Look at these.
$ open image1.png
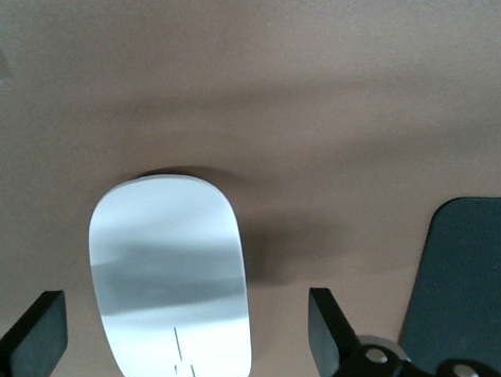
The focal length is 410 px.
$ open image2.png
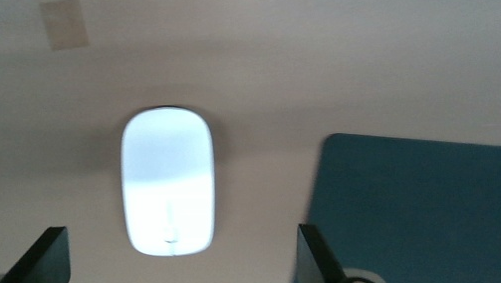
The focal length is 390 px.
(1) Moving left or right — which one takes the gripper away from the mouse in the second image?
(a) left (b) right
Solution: b
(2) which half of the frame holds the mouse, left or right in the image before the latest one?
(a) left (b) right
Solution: a
